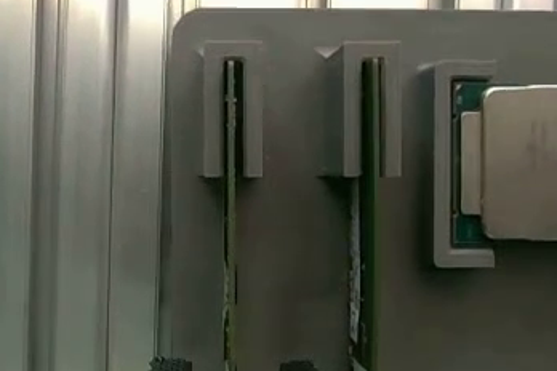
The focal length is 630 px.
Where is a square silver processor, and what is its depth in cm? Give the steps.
Position in the image: (548, 135)
Edge pixels: (548, 85), (548, 240)
Size in pixels = 240 - 85 = 155 px
Actual size ≈ 4.3 cm
Distance = focal length * actual size / size in pixels = 630 * 4.3 / 155 = 17.5 cm
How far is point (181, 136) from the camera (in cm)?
18.8
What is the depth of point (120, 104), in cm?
19.2
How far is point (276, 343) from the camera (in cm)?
18.6
